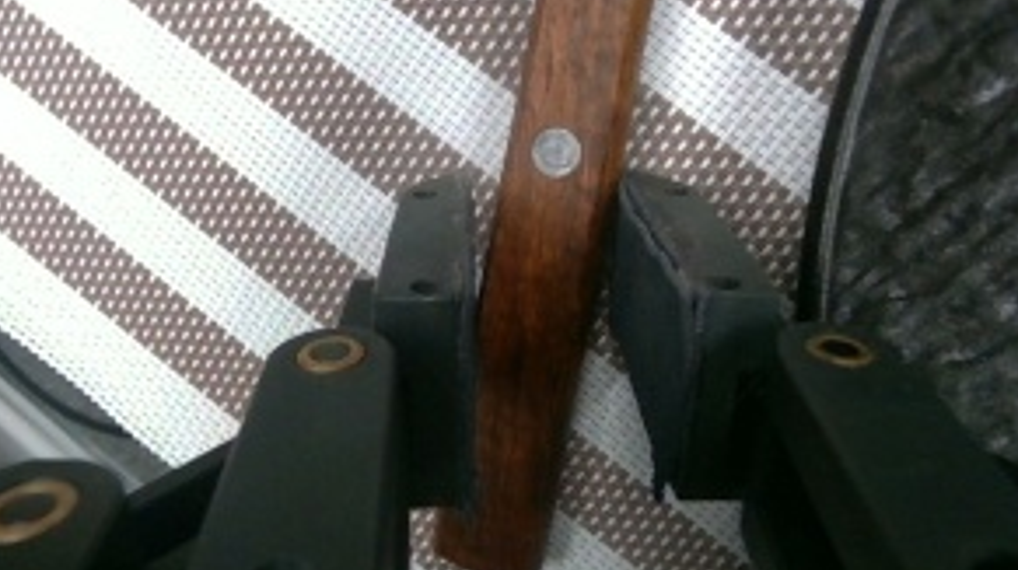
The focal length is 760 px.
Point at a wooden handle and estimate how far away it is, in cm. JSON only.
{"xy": [592, 1], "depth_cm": 8.9}
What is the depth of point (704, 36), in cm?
10.0
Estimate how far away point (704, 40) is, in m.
0.100
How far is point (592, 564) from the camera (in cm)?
11.5
